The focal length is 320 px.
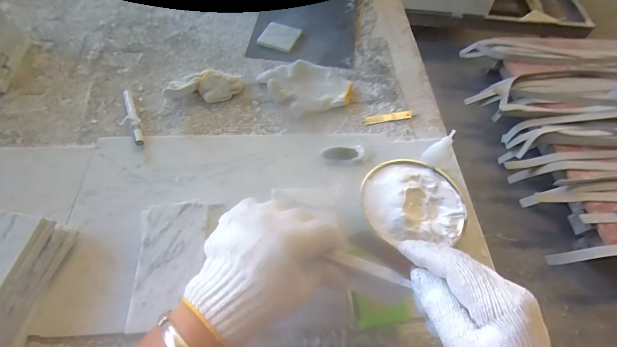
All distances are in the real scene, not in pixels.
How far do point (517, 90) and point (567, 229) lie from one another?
0.70m

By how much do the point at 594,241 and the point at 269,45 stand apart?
4.721 ft

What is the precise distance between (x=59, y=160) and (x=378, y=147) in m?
0.51

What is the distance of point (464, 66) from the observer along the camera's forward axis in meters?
1.89

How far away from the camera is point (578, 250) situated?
4.211 feet

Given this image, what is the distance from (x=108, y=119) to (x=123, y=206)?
0.623 feet

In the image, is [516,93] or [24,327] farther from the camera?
[516,93]

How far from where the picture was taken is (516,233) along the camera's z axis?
1477mm

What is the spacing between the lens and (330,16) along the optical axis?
736mm

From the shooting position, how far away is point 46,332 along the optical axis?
38.2 centimetres

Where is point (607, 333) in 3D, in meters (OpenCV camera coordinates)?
(1.139, 0.610, 1.234)

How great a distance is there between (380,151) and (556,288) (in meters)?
1.32

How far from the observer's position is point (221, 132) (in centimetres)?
56.7

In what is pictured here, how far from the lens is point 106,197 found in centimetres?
48.0

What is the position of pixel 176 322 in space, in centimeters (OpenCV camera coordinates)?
(-9.2, 10.4, 22.6)

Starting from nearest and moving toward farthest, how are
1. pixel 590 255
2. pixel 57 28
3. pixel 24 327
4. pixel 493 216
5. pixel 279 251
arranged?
pixel 279 251 → pixel 24 327 → pixel 57 28 → pixel 590 255 → pixel 493 216

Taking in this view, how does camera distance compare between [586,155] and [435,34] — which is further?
[435,34]

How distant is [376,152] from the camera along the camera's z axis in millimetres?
551

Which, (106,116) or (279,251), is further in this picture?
(106,116)

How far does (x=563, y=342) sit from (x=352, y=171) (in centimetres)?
145.1

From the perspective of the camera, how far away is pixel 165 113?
58.5 centimetres

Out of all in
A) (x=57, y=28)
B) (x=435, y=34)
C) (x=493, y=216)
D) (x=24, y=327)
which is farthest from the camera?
(x=435, y=34)

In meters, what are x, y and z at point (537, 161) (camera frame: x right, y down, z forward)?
(1.008, -0.055, 1.422)
